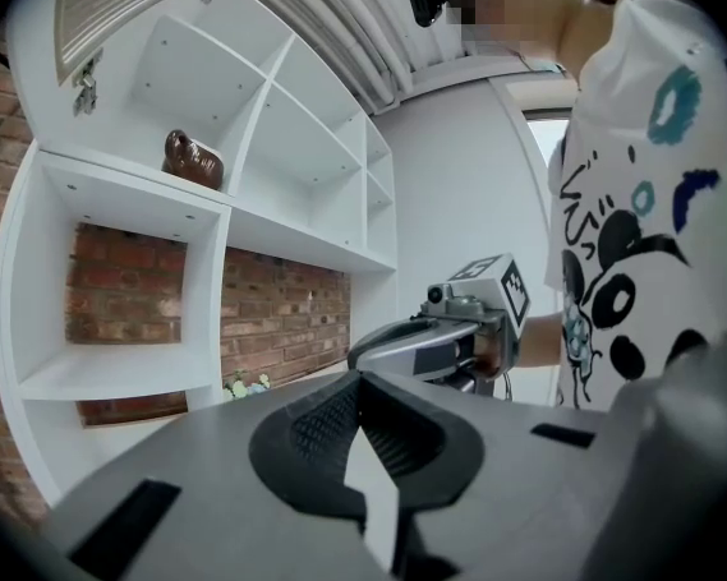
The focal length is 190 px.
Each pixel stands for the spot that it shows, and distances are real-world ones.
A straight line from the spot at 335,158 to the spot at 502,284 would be 62 centimeters long.
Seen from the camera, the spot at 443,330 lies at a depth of 15 centimeters.
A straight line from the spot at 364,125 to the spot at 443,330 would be 84 centimeters long.
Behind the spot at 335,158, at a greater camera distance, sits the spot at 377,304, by 34 centimeters.
